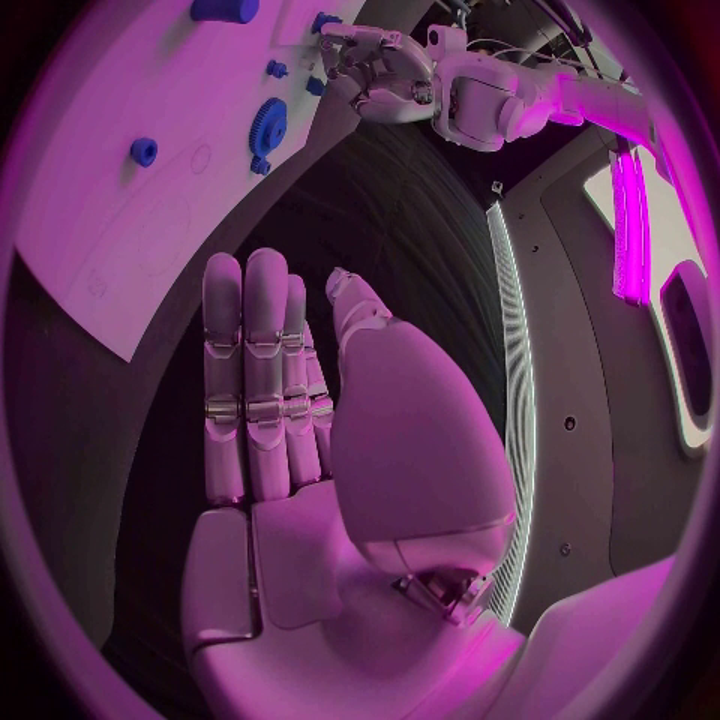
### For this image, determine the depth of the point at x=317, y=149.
Approximately 380 mm.

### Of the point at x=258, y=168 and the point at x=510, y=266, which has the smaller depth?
It looks like the point at x=258, y=168 is nearer.

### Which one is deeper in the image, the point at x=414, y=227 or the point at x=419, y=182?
the point at x=419, y=182

